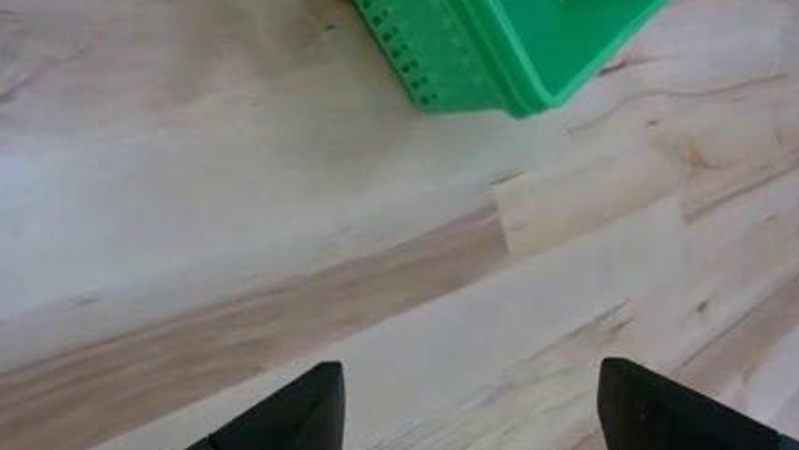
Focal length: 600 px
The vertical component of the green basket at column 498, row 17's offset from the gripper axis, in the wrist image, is 6.9 centimeters up.
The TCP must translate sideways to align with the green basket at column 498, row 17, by 1.5 centimeters right.
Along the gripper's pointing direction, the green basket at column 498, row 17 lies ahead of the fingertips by 10.3 centimeters.
